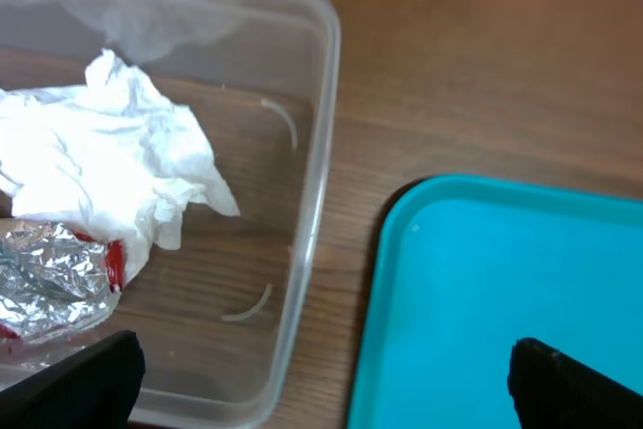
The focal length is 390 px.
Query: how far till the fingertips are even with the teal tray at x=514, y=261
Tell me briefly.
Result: I'd say 14.3 centimeters.
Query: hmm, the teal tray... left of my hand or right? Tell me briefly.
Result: Right, no doubt.
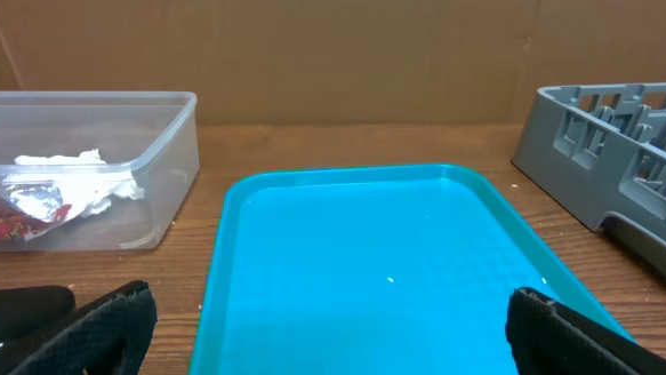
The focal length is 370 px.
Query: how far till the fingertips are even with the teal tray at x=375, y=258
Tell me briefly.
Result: I'd say 20.3 centimeters.
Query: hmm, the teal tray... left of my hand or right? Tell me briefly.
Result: Right, no doubt.
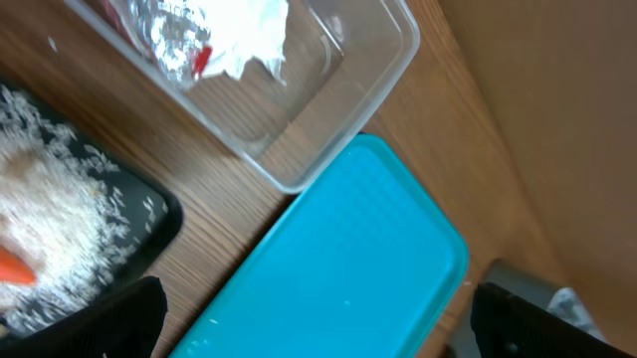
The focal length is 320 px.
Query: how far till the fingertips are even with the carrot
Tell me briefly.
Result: I'd say 10.4 centimeters.
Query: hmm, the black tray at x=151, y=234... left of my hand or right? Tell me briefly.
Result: Left, no doubt.
